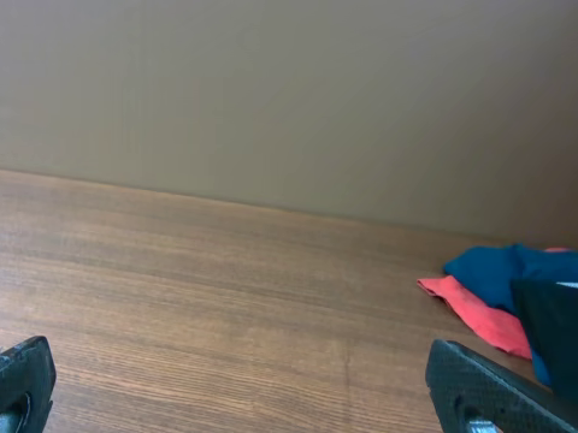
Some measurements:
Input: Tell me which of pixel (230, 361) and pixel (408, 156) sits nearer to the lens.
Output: Pixel (230, 361).
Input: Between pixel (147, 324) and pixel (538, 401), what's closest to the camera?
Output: Pixel (538, 401).
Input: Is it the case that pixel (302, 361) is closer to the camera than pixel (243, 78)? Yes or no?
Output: Yes.
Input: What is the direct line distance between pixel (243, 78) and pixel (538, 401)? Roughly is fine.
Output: About 53 centimeters.
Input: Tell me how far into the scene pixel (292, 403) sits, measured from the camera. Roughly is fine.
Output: About 30 centimeters.
